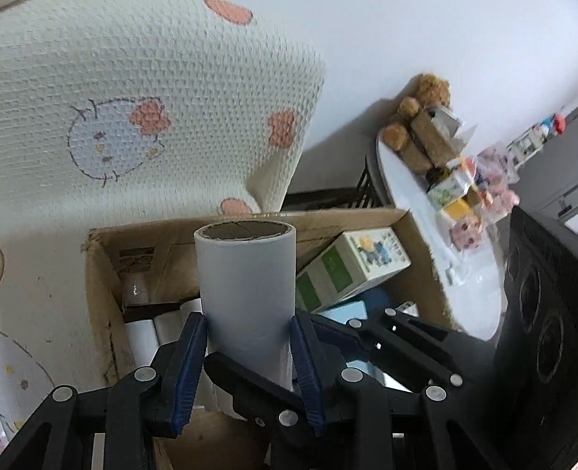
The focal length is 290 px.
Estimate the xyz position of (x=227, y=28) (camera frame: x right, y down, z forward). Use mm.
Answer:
(-48, -184, 201)

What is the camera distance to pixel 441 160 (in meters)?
0.62

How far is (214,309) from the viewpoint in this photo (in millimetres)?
109

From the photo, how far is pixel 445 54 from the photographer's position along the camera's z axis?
1.728 ft

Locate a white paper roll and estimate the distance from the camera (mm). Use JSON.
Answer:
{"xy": [246, 282], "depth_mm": 103}

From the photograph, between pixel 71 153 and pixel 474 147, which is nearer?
pixel 71 153

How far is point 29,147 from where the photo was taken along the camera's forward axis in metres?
0.17

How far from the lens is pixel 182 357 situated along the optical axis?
8.4 centimetres

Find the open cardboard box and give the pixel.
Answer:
(105,292)

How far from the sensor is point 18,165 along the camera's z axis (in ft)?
0.59

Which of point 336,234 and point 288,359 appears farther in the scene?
point 336,234

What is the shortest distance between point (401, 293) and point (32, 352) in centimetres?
40.9

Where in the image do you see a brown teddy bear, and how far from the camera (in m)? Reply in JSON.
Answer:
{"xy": [412, 115], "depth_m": 0.622}

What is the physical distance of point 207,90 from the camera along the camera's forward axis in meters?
0.24

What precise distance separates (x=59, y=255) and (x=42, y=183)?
3.39 inches

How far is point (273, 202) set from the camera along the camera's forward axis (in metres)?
0.44

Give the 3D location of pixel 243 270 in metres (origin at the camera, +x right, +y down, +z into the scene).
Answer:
(-0.016, 0.013, 0.102)

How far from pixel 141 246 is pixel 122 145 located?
17.3cm

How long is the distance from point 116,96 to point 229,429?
0.36 metres
